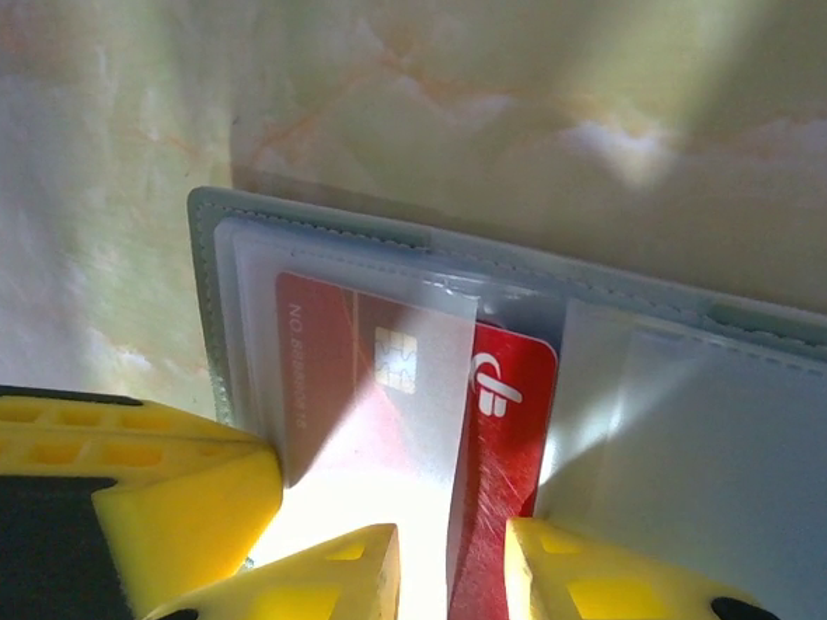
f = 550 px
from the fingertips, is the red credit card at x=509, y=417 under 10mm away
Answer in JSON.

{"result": false}

